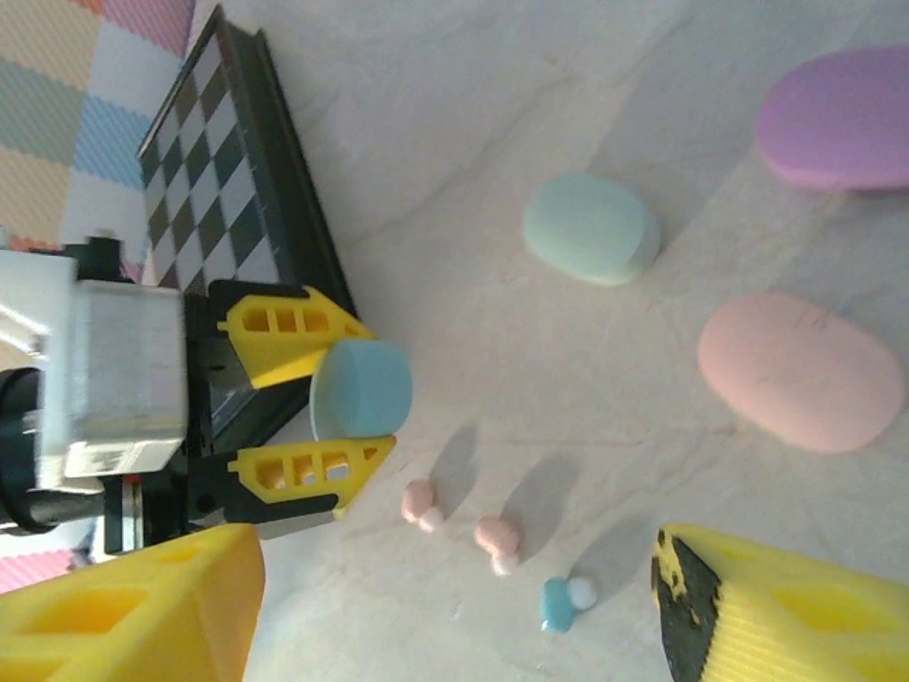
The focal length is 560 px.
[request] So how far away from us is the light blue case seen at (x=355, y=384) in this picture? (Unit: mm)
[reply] ~209 mm
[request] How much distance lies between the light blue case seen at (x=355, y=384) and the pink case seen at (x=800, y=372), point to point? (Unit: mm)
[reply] ~150 mm
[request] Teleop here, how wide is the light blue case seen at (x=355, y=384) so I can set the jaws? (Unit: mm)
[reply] ~40 mm
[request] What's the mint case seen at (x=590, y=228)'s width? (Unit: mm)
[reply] ~41 mm
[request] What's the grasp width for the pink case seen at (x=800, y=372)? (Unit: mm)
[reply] ~42 mm
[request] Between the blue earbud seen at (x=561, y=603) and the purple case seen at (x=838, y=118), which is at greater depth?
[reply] the blue earbud
